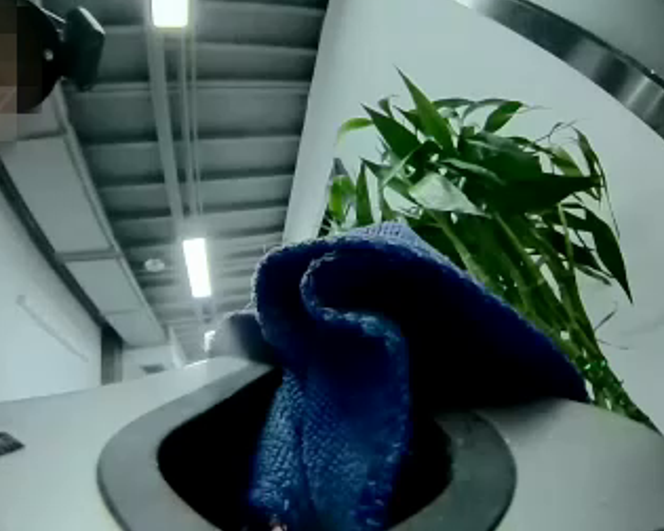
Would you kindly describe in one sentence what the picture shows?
The picture shows an indoor scene viewed from a low angle, in which a textured blue cloth hangs partly inside a dark opening with a grey rim, beside a green plant with long leaves and beneath a ceiling with bright lights.
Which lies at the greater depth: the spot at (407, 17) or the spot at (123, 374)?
spot at (123, 374)
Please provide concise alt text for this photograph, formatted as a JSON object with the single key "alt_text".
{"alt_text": "A blue cloth draped into a dark opening in a pale surface, with a leafy green plant behind it and ceiling lights overhead"}
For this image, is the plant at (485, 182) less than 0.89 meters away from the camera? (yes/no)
Yes.
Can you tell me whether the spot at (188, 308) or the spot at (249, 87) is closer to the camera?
spot at (249, 87)
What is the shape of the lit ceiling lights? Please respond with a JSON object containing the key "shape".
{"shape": "rectangular"}
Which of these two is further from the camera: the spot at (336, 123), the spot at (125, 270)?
spot at (125, 270)
